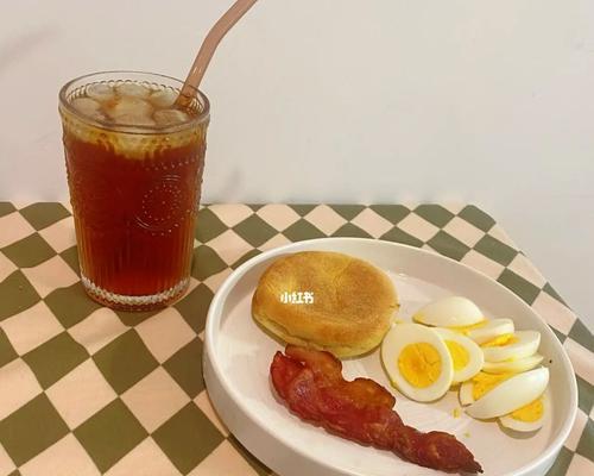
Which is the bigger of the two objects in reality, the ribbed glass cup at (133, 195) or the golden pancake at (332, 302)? Between the ribbed glass cup at (133, 195) and the golden pancake at (332, 302), the physically larger object is the ribbed glass cup.
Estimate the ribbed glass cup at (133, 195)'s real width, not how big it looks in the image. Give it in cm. The ribbed glass cup at (133, 195) is roughly 7.8 centimeters across.
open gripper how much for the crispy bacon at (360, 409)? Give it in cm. The crispy bacon at (360, 409) has a width of 3.3 centimeters.
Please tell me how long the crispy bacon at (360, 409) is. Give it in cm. The length of the crispy bacon at (360, 409) is about 13.0 centimeters.
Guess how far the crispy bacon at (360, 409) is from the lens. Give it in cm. In this image, the depth of the crispy bacon at (360, 409) is roughly 49.7 centimeters.
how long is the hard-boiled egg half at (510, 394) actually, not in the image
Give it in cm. The object referred to as the hard-boiled egg half at (510, 394) is roughly 5.0 centimeters long.
